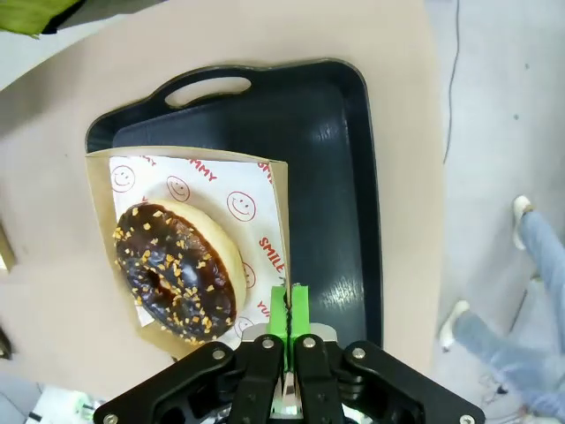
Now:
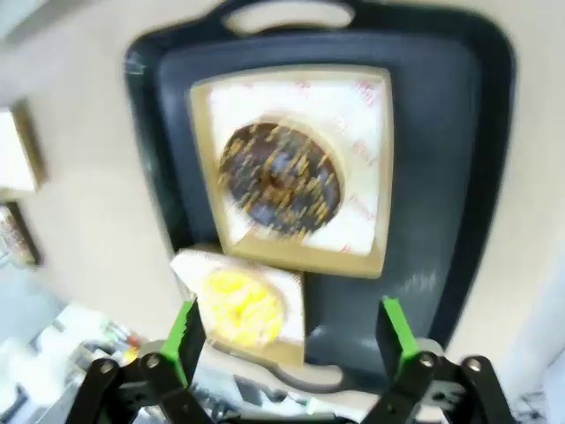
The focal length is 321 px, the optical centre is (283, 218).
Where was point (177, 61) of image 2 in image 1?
[126, 136]
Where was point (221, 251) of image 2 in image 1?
hidden
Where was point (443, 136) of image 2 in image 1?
[330, 152]
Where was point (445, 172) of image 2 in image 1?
[338, 177]
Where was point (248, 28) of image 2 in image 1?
[183, 102]
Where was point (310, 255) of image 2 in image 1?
hidden
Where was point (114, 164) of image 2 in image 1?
[77, 233]
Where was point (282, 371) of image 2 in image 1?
hidden
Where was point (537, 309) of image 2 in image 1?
[479, 289]
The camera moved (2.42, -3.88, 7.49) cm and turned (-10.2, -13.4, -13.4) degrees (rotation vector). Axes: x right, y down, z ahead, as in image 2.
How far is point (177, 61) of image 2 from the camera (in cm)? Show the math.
In image 1: (126, 136)
Lens distortion: too large to triangulate
Estimated depth ≈ 23.4 cm
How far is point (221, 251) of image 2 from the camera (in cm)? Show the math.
In image 1: hidden, so can't triangulate
Estimated depth ≈ 30.9 cm
